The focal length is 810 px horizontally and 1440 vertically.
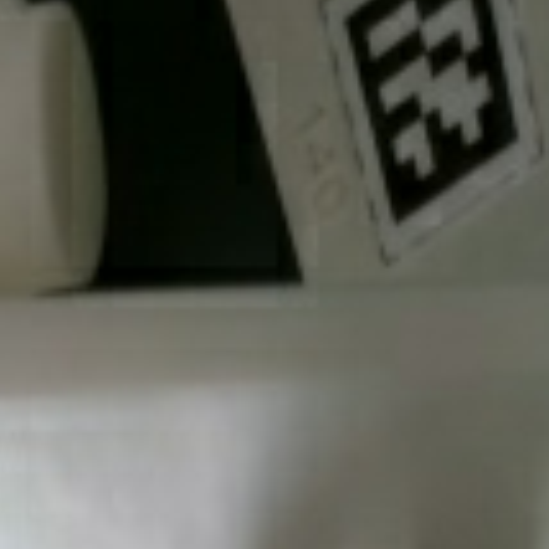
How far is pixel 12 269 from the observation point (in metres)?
0.104

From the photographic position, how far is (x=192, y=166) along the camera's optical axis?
13.4 centimetres

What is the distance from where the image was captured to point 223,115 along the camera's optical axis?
13.2cm

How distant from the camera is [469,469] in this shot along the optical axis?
0.074 metres

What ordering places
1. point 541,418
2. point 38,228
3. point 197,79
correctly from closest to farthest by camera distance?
1. point 541,418
2. point 38,228
3. point 197,79

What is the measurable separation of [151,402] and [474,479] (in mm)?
30

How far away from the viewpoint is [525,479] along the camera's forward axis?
0.243 feet

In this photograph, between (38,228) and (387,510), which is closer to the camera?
(387,510)

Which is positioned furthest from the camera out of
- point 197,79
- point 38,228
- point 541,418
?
point 197,79

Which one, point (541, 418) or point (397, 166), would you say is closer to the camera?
point (541, 418)

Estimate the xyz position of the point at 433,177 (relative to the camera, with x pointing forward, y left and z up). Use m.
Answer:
(0.118, -0.023, 0.008)

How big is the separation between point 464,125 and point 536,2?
0.045 ft

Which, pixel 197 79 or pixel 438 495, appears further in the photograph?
pixel 197 79

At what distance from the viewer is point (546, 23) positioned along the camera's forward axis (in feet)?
0.368

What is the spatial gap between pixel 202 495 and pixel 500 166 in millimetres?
60

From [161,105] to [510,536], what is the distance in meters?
0.076

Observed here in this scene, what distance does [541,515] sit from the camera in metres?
0.075

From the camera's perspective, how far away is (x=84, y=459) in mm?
76

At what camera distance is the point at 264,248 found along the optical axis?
0.448 feet

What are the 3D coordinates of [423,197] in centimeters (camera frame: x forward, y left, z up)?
(11.9, -2.2, 0.6)

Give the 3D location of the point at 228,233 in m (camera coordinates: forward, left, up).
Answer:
(0.136, 0.008, 0.004)

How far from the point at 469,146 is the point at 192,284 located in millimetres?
49
